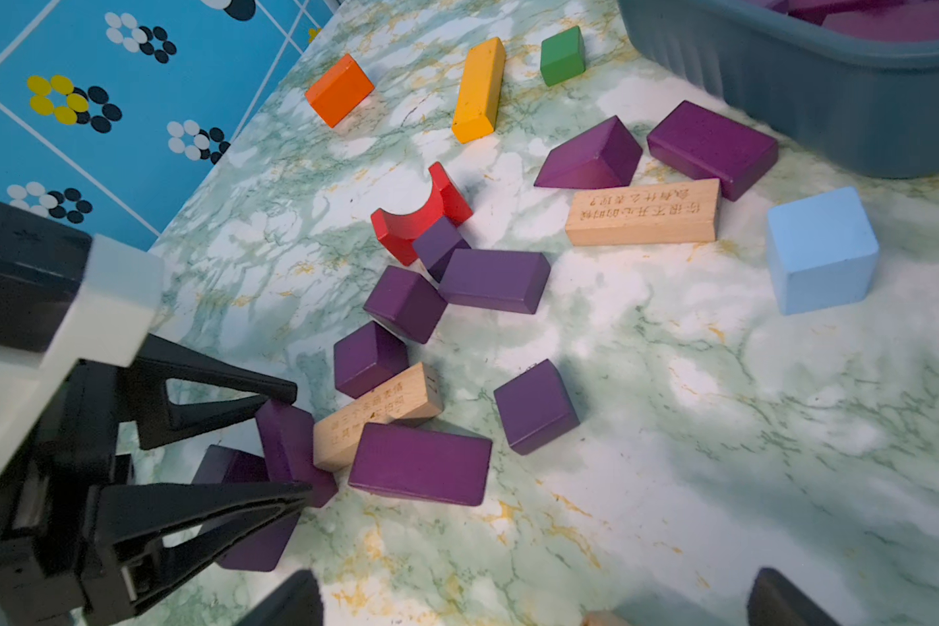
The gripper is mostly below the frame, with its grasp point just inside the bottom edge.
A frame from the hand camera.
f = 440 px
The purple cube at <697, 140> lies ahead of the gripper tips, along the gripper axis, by 18.1 cm.
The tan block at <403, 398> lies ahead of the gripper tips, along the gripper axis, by 13.0 cm.
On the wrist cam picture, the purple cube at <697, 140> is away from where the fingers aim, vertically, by 7.3 cm up.
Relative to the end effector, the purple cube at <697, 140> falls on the right.
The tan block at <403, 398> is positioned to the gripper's left.
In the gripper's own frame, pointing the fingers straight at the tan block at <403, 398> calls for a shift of 6.3 cm left and 3.9 cm down.
